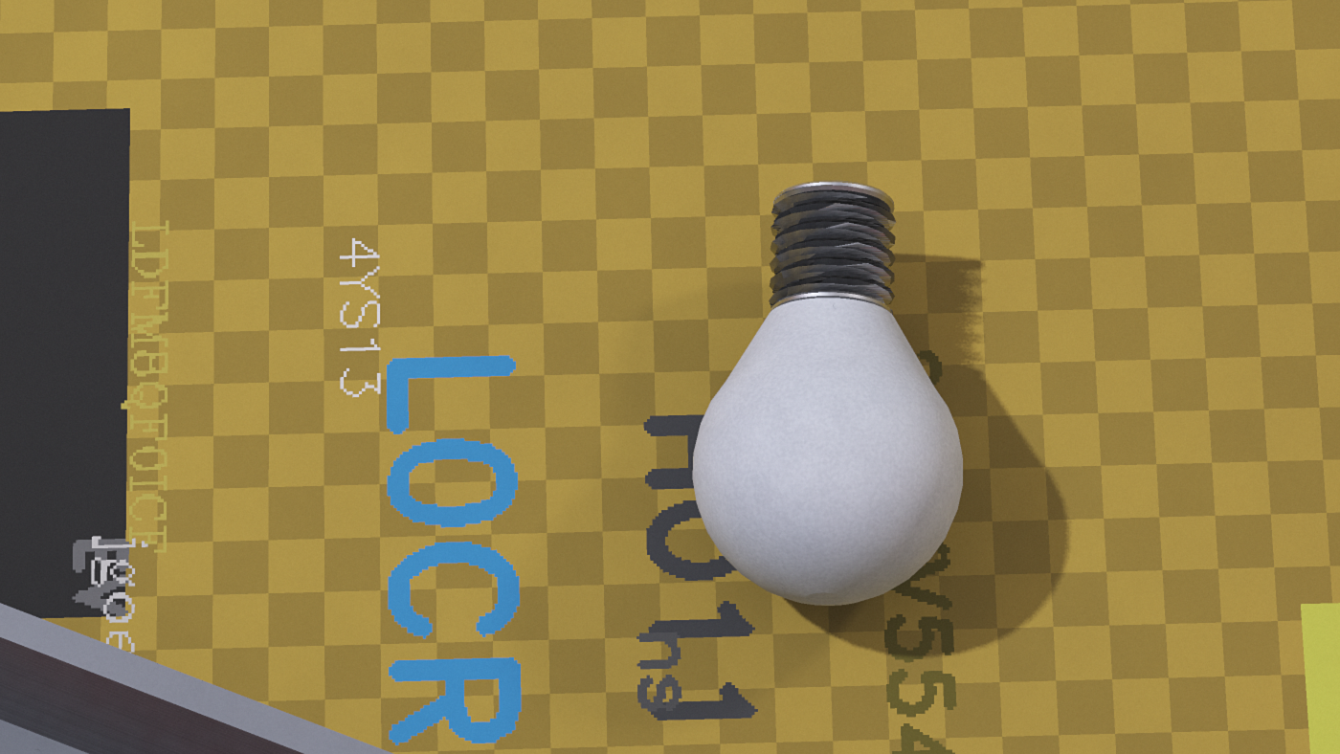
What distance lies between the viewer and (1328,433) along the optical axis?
1113mm

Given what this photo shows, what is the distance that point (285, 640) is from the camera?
43.34 inches

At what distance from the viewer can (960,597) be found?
1.102 meters

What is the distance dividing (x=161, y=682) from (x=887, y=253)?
18.0cm

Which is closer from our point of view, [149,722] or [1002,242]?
[149,722]

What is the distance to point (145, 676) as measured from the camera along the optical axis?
1020 millimetres

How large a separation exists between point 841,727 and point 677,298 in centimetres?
9.9

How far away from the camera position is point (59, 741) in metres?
1.090

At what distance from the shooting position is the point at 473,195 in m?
1.133

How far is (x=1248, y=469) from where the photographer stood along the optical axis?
3.645 ft

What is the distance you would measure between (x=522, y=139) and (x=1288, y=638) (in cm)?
19.3

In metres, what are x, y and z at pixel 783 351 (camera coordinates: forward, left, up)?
(1.072, -0.023, 0.005)

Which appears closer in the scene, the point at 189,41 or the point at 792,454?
the point at 792,454

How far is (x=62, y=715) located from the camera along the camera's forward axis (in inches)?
41.97

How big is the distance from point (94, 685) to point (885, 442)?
0.534 ft

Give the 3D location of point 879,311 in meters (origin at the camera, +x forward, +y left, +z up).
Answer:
(1.083, -0.042, 0.013)

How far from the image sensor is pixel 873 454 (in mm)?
1057

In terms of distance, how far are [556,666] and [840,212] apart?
0.110 metres

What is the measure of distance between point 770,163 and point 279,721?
7.38 inches

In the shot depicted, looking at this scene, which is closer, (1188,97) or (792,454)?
(792,454)

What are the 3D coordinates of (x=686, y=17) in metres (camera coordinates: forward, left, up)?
(1.146, -0.004, 0.077)
